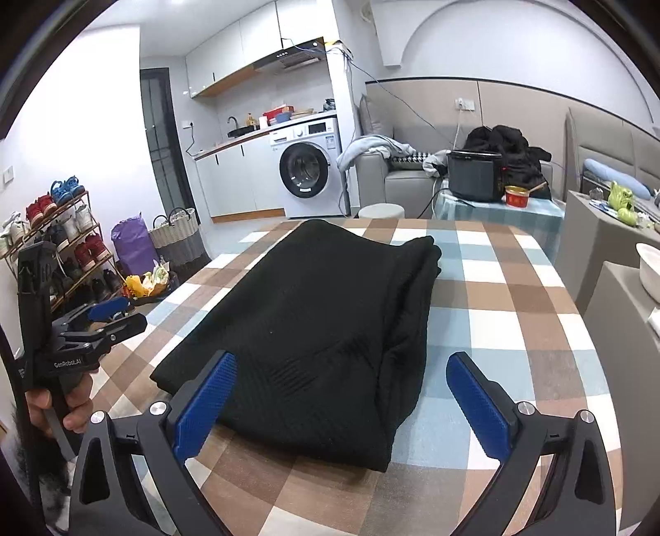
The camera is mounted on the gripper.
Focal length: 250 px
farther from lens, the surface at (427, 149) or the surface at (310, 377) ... The surface at (427, 149)
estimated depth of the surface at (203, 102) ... 244.8 centimeters
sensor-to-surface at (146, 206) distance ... 163.0 centimeters
